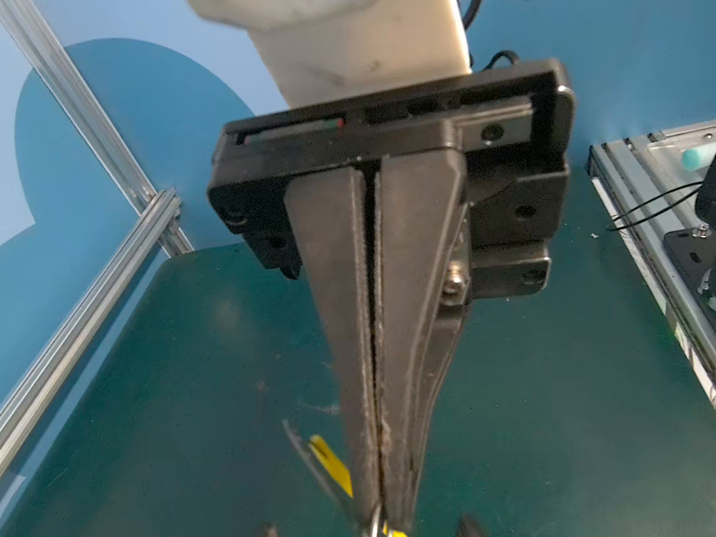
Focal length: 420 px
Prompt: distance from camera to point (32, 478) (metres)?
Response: It's 0.472 metres away.

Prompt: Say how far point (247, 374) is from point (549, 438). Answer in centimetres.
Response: It's about 32.6 centimetres.

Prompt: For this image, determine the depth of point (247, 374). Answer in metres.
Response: Approximately 0.493 metres.

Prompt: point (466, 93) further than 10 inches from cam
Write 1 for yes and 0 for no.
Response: 0

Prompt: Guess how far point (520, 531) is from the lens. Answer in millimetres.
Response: The camera is 309 millimetres from point (520, 531).

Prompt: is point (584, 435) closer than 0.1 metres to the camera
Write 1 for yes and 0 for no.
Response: 0

